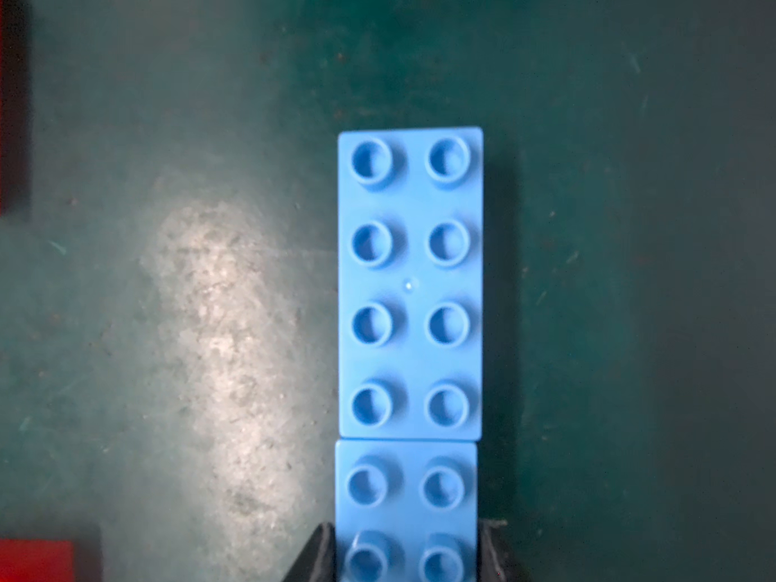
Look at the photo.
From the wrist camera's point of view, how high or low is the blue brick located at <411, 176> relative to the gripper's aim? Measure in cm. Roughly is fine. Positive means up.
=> 8
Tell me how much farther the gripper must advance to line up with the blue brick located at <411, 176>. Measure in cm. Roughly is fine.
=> 3
